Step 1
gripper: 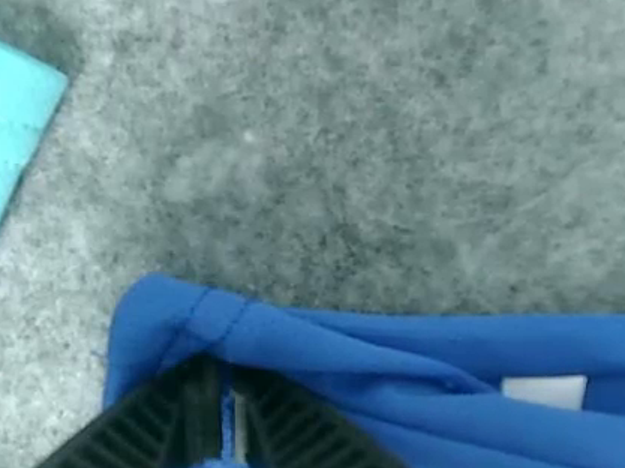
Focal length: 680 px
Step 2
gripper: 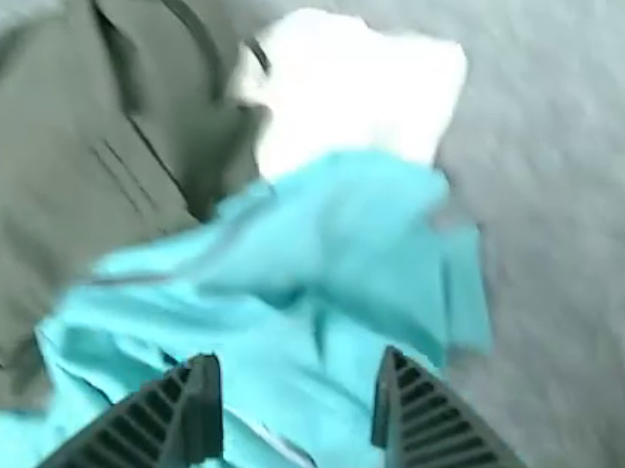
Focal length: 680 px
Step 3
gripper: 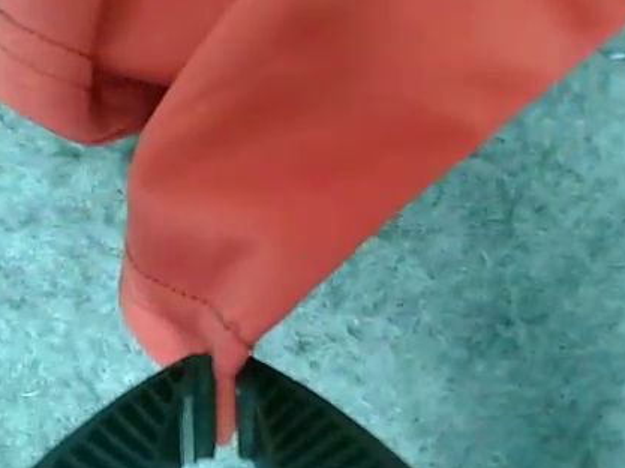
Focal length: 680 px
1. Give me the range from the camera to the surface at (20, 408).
205 mm
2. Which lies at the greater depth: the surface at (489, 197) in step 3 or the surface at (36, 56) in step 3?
the surface at (489, 197) in step 3
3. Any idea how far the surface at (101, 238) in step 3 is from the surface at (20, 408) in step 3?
64 mm
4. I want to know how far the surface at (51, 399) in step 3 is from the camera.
205 mm
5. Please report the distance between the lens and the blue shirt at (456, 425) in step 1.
117 mm
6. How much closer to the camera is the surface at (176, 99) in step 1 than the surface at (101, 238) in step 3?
74 mm
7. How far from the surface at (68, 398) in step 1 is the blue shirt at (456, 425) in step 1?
71 mm
